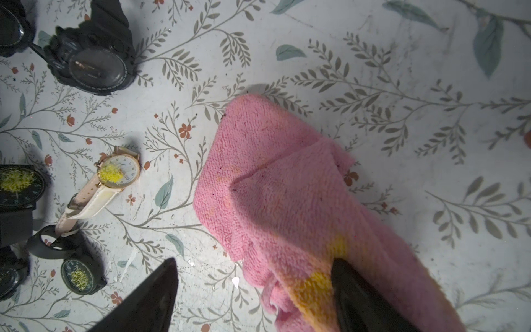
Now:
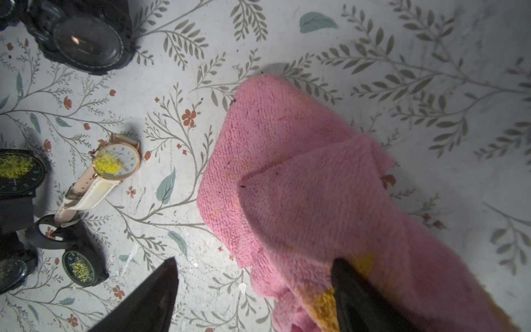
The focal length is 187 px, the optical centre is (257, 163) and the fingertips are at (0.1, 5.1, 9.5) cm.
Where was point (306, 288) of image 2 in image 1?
[288, 272]
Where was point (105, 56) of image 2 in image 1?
[110, 80]
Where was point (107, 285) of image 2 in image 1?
[105, 293]
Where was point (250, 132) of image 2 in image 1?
[239, 141]
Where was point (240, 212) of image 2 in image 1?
[232, 210]
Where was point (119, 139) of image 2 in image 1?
[121, 151]
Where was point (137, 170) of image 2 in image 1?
[137, 178]
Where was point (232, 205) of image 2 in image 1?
[224, 206]
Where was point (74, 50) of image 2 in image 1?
[84, 75]
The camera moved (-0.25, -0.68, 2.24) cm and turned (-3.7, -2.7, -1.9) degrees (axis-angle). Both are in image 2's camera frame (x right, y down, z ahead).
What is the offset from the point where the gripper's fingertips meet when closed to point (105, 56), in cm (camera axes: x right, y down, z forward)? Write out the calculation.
Match in image 1: (110, 80)
Lens distortion: small
Without the rotation = (110, 80) rotated by (3.7, 2.7, 1.9) degrees = (122, 64)
Disparity in x = 122 - 105 = 17 px
Pixels from centre = 122 - 257 = -135 px
Depth = (focal length × move right - pixels from centre × move ahead) / disparity = (187 × (-0.25) - (-135) × 2.24) / 17 = (-46.75 - (-302.4)) / 17 = 255.65 / 17 = 15.0 cm
Right of the camera ≈ -12.2 cm
Down from the camera ≈ -8.0 cm
From the fingertips = (right, down, depth) - fingertips = (-12.2, -8.0, 15.0) - (0.1, 5.1, 9.5) = (-12.3, -13.1, 5.5) cm
Between the fingers? no
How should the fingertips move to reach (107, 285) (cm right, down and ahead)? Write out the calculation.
Match in image 1: (105, 293)
Lens distortion: small
Without the rotation = (105, 293) rotated by (3.7, 2.7, 1.9) degrees = (121, 267)
Disparity in y = 267 - 285 = -18 px
Pixels from centre = 267 - 163 = 104 px
Depth = (focal length × move down - pixels from centre × move ahead) / disparity = (187 × (-0.68) - 104 × 2.24) / (-18) = (-127.16 - 232.96) / (-18) = -360.12 / (-18) = 20.0 cm
Right of the camera ≈ -16.1 cm
Down from the camera ≈ 12.3 cm
From the fingertips = (right, down, depth) - fingertips = (-16.1, 12.3, 20.0) - (0.1, 5.1, 9.5) = (-16.2, 7.2, 10.5) cm
Between the fingers? no
